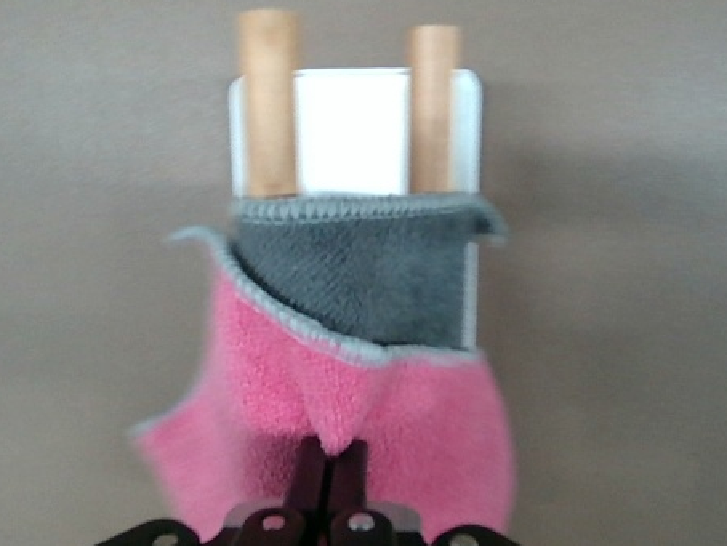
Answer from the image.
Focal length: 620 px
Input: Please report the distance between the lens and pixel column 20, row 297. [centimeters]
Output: About 30 centimeters from the camera.
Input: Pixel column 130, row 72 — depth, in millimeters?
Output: It's 274 millimeters away.
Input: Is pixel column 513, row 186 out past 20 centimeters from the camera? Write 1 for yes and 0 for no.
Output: 1
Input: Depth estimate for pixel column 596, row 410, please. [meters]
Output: Roughly 0.30 meters.
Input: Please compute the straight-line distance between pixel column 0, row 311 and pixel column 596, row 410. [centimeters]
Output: Roughly 29 centimeters.
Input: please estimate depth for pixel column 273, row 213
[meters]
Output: Around 0.15 meters.
